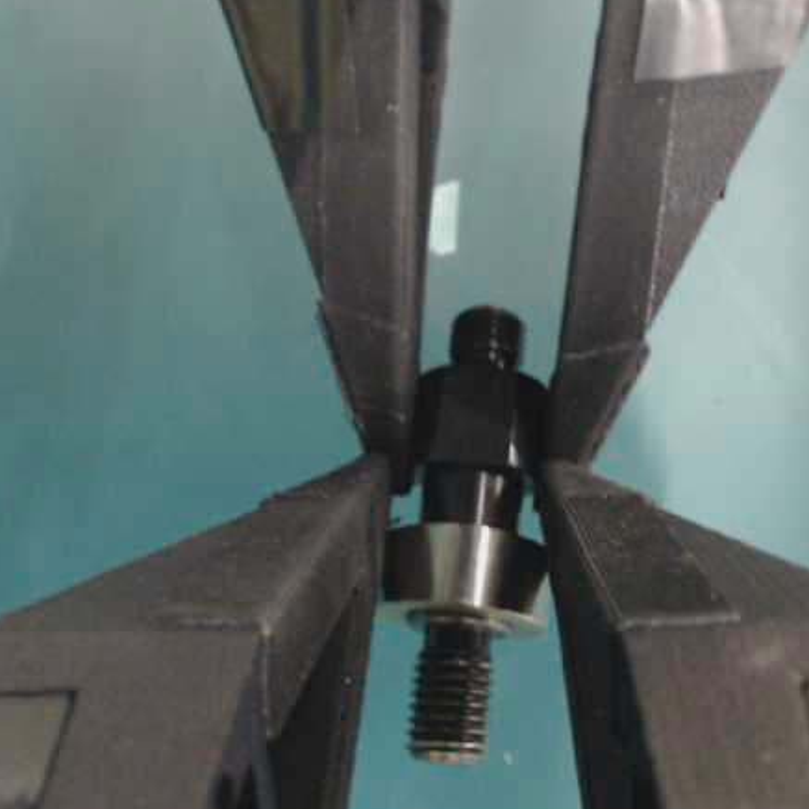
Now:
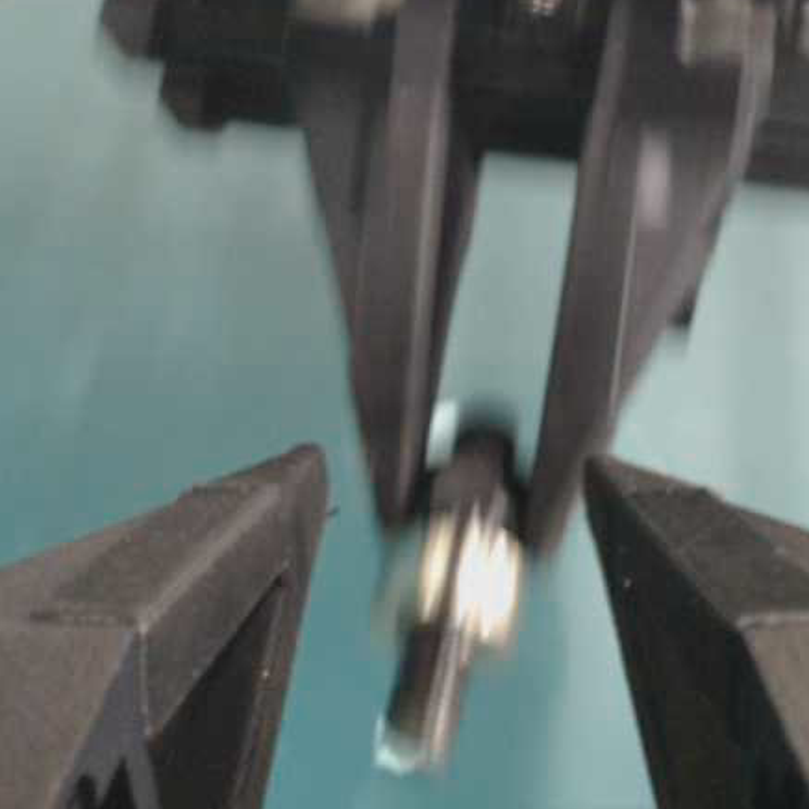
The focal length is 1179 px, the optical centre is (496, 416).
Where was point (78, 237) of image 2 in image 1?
[1, 45]
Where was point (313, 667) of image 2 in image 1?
hidden
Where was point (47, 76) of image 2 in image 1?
out of view
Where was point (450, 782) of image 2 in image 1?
hidden
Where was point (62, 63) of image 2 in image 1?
out of view
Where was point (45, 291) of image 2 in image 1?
out of view
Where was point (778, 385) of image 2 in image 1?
out of view
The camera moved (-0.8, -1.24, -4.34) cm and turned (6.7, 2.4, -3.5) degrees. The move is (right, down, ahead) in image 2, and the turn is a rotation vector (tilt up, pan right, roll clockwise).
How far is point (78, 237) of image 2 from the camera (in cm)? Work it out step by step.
Match in image 1: (1, 45)
Lens distortion: small
Without the rotation = (1, 45) rotated by (-6.7, -2.4, 3.5) degrees = (-22, 156)
Shift in x = -22 - 78 = -100 px
Pixels from centre = -22 - 496 = -518 px
Depth = (focal length × move right - pixels from centre × move ahead) / shift = (1179 × (-0.8) - (-518) × (-4.34)) / (-100) = (-943.2 - 2248.12) / (-100) = -3191.32 / (-100) = 31.9 cm
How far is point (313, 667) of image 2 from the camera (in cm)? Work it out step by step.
Match in image 1: hidden, so can't triangulate
Depth by eye ≈ 25.9 cm
